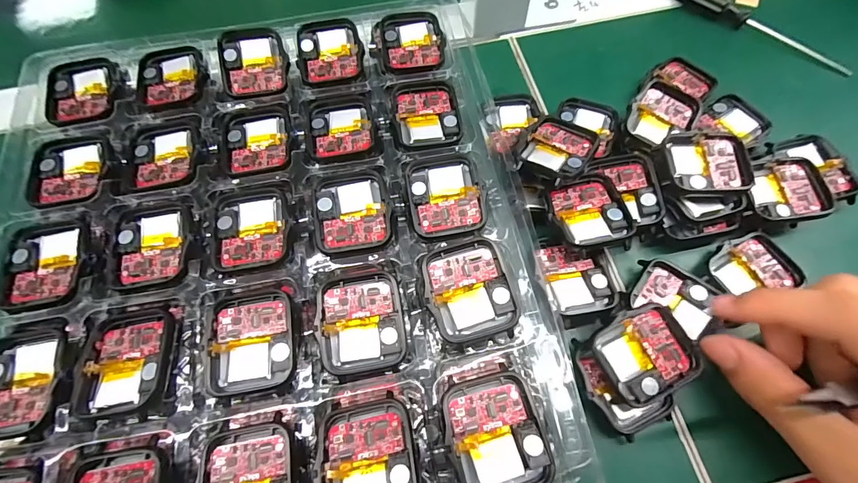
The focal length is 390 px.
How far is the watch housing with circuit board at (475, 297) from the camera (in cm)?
17.6
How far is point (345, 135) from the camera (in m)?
0.22
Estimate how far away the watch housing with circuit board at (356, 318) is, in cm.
17.4
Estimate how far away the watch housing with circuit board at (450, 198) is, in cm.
19.9
